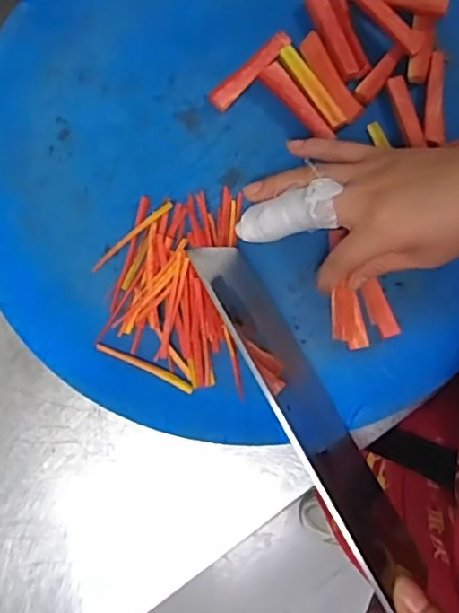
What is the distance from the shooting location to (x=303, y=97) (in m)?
0.41

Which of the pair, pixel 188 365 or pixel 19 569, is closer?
pixel 188 365

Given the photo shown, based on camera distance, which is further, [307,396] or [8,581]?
[8,581]

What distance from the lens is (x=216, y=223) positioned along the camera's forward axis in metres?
0.41

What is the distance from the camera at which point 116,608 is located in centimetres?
45.7

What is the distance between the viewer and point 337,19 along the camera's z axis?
1.383 feet

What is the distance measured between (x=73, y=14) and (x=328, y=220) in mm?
259

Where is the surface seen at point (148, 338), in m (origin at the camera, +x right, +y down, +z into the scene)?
(-0.055, 0.021, 0.407)

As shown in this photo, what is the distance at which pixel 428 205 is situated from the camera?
324 mm

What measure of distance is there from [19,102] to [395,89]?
0.28 meters

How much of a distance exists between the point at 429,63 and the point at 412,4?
0.148 ft

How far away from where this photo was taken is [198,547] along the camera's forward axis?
45.3 centimetres

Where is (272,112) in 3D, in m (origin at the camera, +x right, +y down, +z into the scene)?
(0.031, -0.139, 0.418)

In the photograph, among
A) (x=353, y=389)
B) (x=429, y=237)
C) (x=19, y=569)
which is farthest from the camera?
(x=19, y=569)

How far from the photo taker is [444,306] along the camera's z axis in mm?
398

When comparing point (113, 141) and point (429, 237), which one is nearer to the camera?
point (429, 237)

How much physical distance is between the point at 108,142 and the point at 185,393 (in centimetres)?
18.9

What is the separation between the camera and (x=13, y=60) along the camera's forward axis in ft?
1.44

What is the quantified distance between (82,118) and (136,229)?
0.10m

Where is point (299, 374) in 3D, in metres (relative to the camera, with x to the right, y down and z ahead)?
(0.047, 0.045, 0.400)

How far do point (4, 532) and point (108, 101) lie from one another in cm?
33.3

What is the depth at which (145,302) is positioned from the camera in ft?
1.29

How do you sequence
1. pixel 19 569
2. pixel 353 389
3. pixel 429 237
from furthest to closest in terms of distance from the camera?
pixel 19 569 → pixel 353 389 → pixel 429 237
